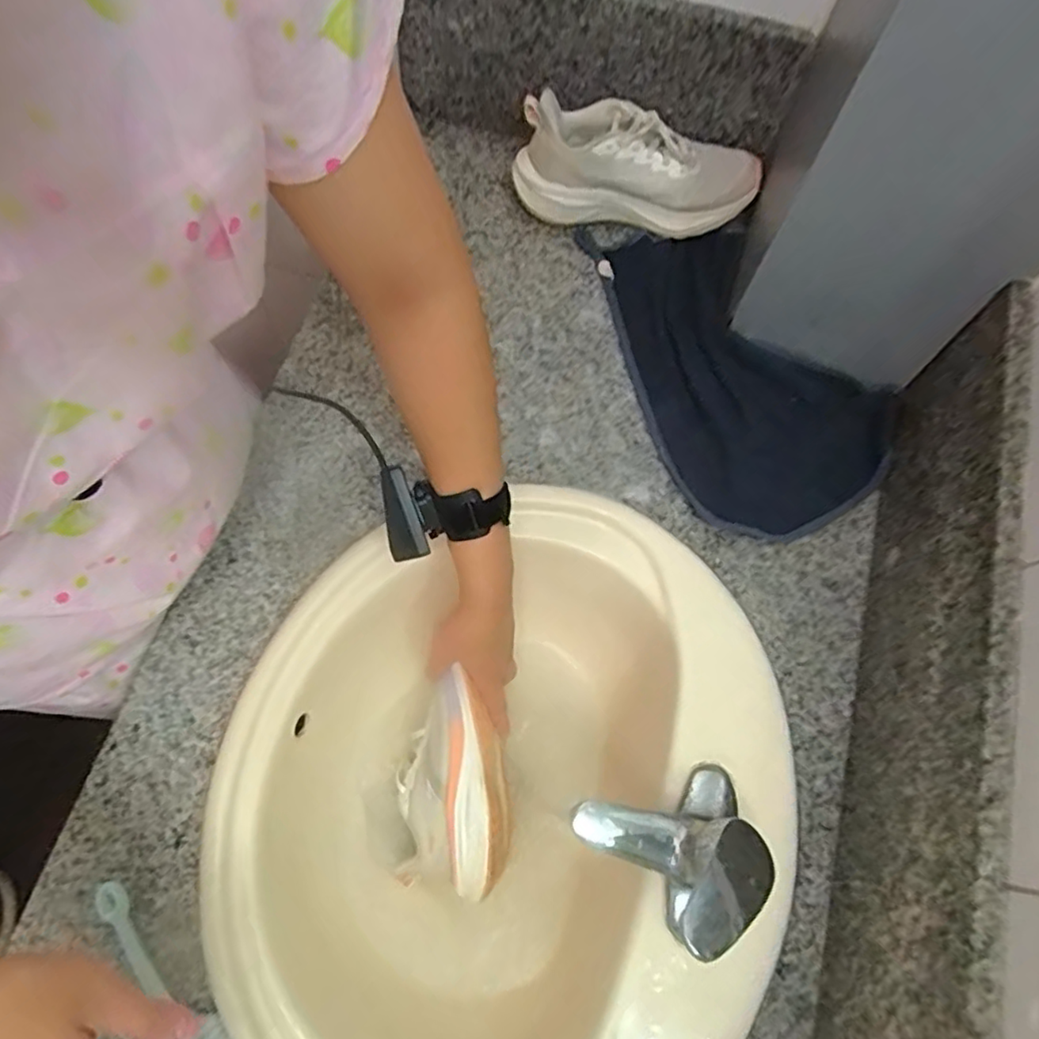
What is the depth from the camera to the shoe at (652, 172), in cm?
64.7
